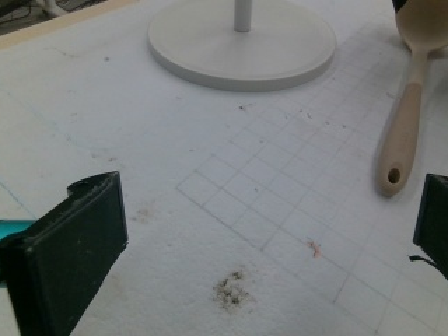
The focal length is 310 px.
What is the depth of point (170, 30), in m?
0.333
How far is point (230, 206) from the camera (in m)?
0.199
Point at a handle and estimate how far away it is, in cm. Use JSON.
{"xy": [396, 154], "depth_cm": 21.8}
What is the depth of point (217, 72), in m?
0.283
